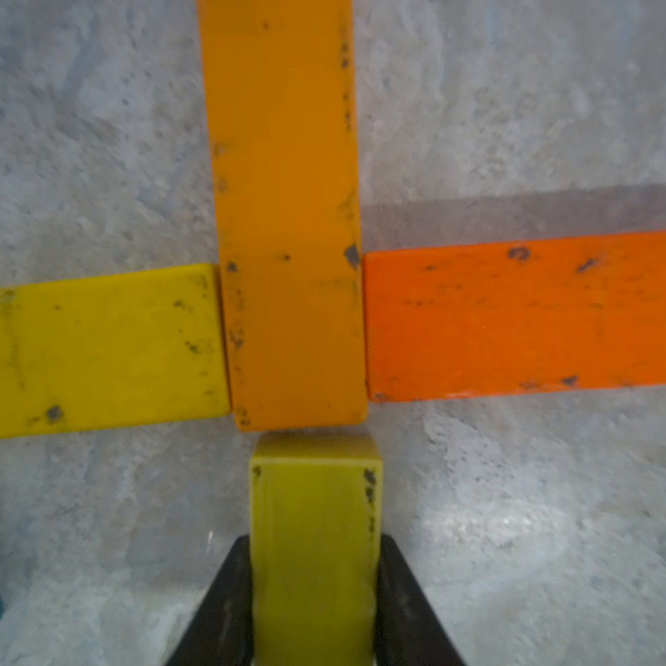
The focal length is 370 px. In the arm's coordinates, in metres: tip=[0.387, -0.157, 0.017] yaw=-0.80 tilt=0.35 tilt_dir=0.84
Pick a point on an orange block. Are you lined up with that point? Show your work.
Orange block: at (590, 311)
Going straight down, the gripper lands at: (316, 548)
Offset right in the picture ≈ 0.053 m
Offset up in the picture ≈ 0.057 m
Picture right, in the arm's axes = (cos(yaw), sin(yaw)) = (cos(-0.80), sin(-0.80)) = (0.697, -0.717)
Picture up, in the arm's axes = (-sin(yaw), cos(yaw)) = (0.717, 0.697)
Move = offset right · picture right + offset up · picture up = 0.053 · (0.697, -0.717) + 0.057 · (0.717, 0.697) = (0.078, 0.002) m
New position = tip + move = (0.387, -0.157) + (0.078, 0.002) = (0.465, -0.155) m
Length of the move = √(0.078² + 0.002²) = 0.078 m
Lined up (within 0.02 m)? 0.078 ≥ 0.02, so no
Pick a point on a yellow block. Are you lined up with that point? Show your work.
Yellow block: at (312, 490)
Going straight down, the gripper lands at: (316, 548)
Offset right in the picture ≈ -0.001 m
Offset up in the picture ≈ 0.023 m
Picture right, in the arm's axes = (cos(yaw), sin(yaw)) = (cos(-0.80), sin(-0.80)) = (0.697, -0.717)
Picture up, in the arm's axes = (-sin(yaw), cos(yaw)) = (0.717, 0.697)
Move = offset right · picture right + offset up · picture up = -0.001 · (0.697, -0.717) + 0.023 · (0.717, 0.697) = (0.016, 0.017) m
New position = tip + move = (0.387, -0.157) + (0.016, 0.017) = (0.403, -0.140) m
Length of the move = √(0.016² + 0.017²) = 0.023 m
Lined up (within 0.02 m)? 0.023 ≥ 0.02, so no
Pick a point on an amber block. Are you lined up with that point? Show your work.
Amber block: at (287, 202)
Going straight down, the gripper lands at: (316, 548)
Offset right in the picture ≈ -0.005 m
Offset up in the picture ≈ 0.076 m
Picture right, in the arm's axes = (cos(yaw), sin(yaw)) = (cos(-0.80), sin(-0.80)) = (0.697, -0.717)
Picture up, in the arm's axes = (-sin(yaw), cos(yaw)) = (0.717, 0.697)
Move = offset right · picture right + offset up · picture up = -0.005 · (0.697, -0.717) + 0.076 · (0.717, 0.697) = (0.051, 0.057) m
New position = tip + move = (0.387, -0.157) + (0.051, 0.057) = (0.438, -0.100) m
Length of the move = √(0.051² + 0.057²) = 0.076 m
Lined up (within 0.02 m)? 0.076 ≥ 0.02, so no
